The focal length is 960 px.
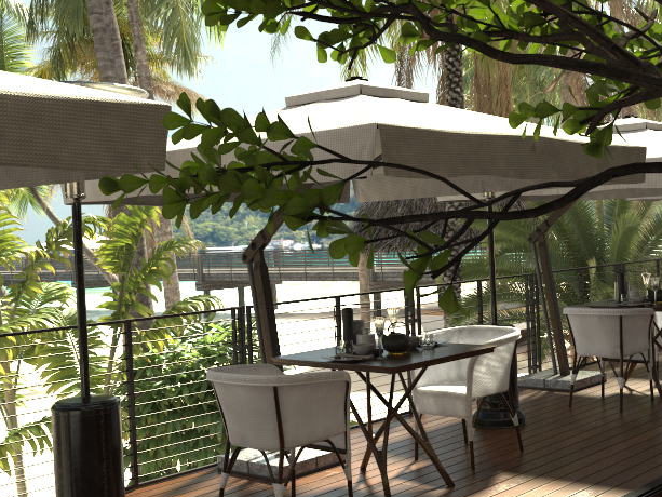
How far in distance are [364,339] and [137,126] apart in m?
2.76

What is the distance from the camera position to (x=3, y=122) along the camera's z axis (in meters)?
2.69

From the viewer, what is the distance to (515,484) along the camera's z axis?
17.3 feet

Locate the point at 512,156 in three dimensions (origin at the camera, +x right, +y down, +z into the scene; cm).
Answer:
(86, -44, 449)

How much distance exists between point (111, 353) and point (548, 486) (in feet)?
24.3

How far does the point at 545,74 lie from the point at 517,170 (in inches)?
1741

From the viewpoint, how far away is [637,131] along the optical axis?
7506 millimetres

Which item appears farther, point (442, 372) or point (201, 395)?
point (201, 395)

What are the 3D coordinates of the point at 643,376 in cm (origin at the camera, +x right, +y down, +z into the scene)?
(288, 118, 865)

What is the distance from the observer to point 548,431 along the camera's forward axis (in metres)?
6.56

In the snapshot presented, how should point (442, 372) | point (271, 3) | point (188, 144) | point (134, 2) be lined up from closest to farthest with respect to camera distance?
1. point (271, 3)
2. point (188, 144)
3. point (442, 372)
4. point (134, 2)

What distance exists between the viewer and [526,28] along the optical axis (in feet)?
3.39

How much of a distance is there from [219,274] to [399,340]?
42.5m

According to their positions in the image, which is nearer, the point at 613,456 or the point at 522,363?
the point at 613,456

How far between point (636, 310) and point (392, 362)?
113 inches

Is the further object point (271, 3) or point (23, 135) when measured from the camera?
point (23, 135)

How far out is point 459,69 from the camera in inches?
595

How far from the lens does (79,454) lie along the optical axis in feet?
14.4

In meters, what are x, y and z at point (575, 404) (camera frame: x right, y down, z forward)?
(1.94, 1.24, 7.47)

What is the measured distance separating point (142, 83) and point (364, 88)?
68.6 feet

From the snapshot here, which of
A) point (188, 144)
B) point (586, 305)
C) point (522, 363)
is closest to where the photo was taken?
point (188, 144)

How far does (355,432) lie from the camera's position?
272 inches

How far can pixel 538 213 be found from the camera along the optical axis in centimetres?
72
